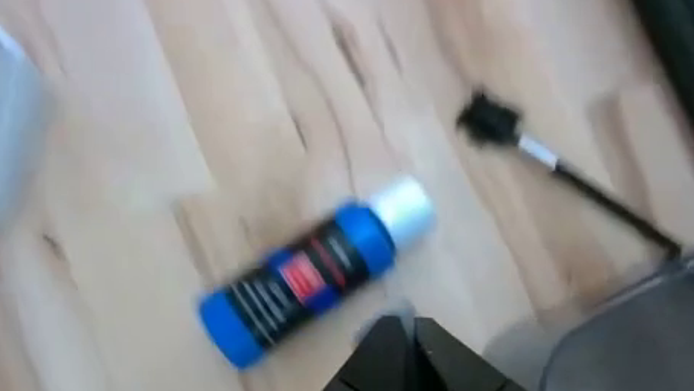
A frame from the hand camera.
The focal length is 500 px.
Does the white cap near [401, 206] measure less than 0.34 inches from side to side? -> no
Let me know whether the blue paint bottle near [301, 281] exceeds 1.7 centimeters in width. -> yes
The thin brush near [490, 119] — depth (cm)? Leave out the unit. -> 23.3
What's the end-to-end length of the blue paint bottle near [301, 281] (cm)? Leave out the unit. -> 9.9
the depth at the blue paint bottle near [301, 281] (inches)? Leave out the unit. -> 7.3
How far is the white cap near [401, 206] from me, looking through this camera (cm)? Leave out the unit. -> 19.8
